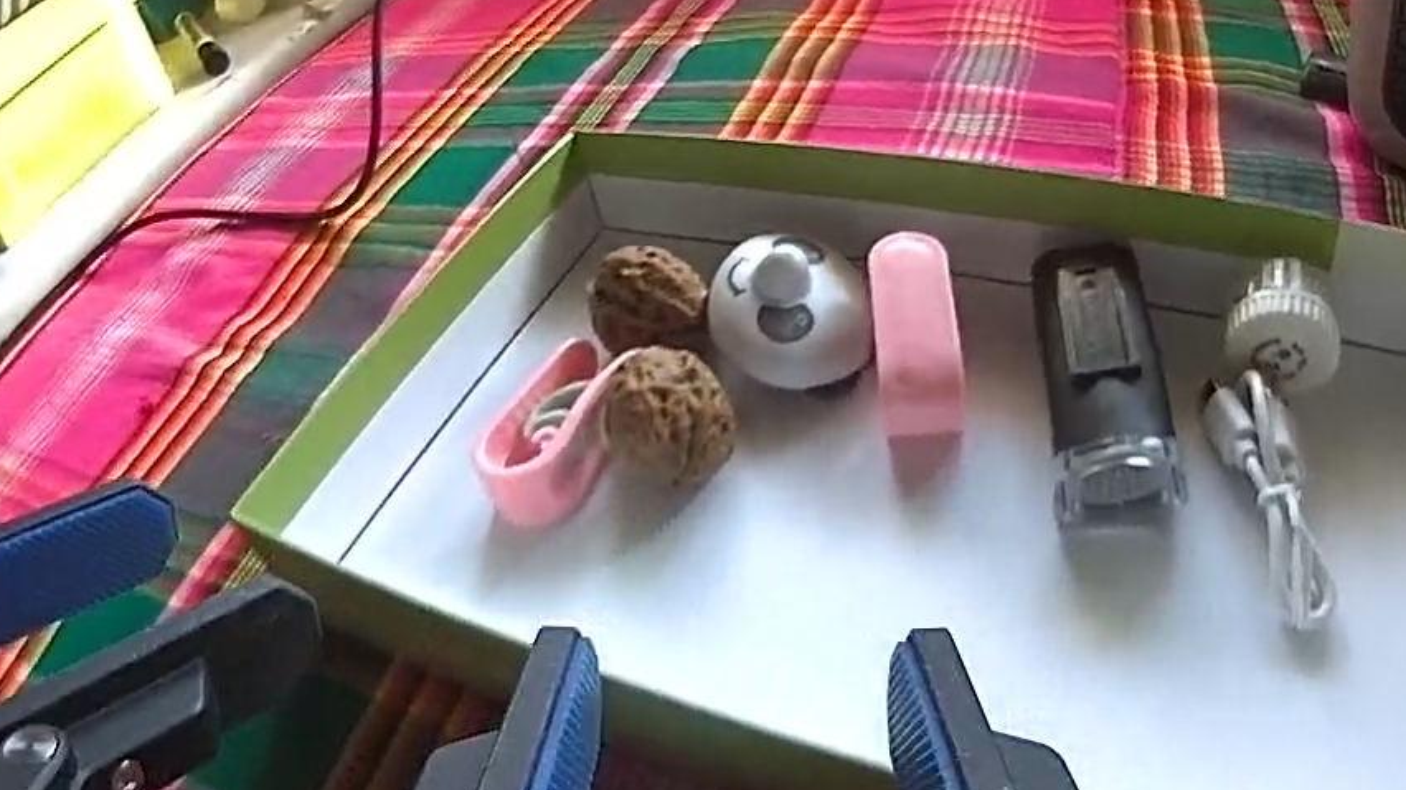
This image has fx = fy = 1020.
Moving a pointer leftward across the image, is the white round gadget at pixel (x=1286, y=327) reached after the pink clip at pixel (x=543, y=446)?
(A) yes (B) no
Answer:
(B)
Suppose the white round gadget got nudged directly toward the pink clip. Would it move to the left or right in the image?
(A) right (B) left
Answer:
(B)
